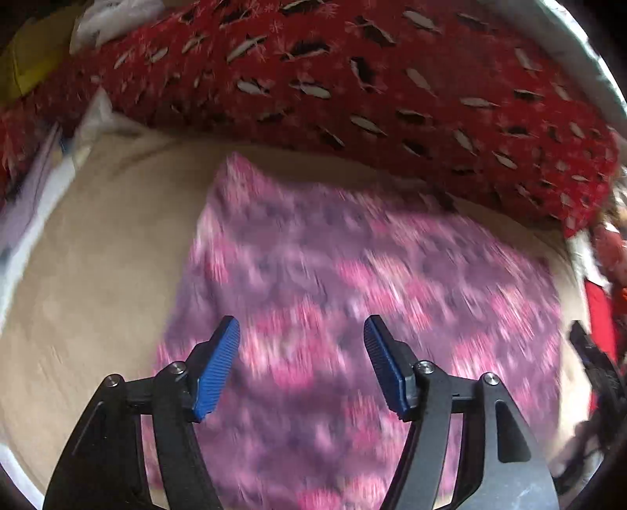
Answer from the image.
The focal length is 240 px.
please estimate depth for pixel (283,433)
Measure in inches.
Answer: Roughly 5.1 inches from the viewpoint.
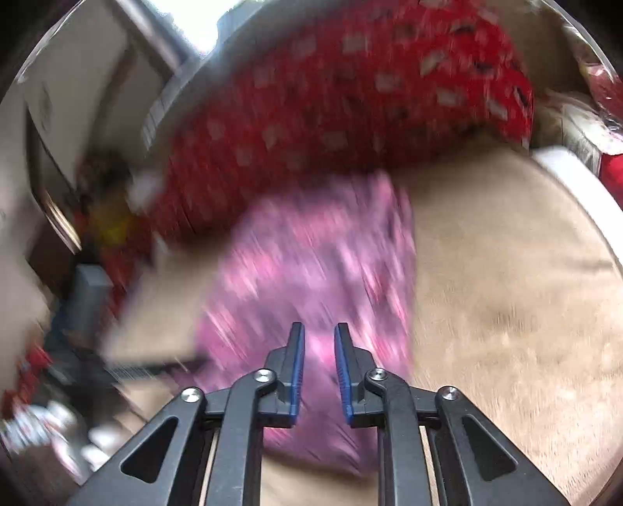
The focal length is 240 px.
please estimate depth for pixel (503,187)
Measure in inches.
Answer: Roughly 6.9 inches from the viewpoint.
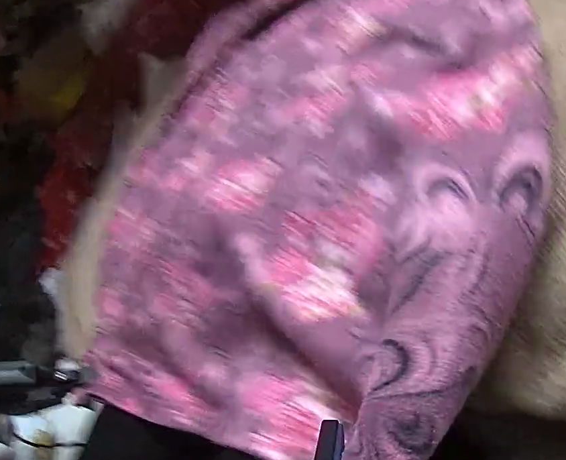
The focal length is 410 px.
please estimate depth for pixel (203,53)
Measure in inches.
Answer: Roughly 16.5 inches from the viewpoint.
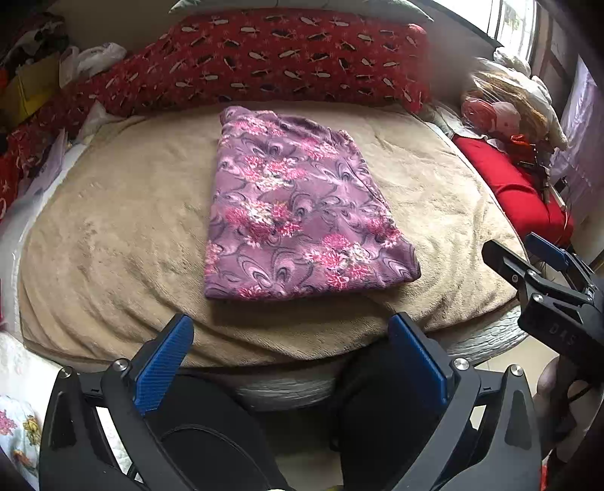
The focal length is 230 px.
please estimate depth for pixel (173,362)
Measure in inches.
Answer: Roughly 3.3 inches from the viewpoint.
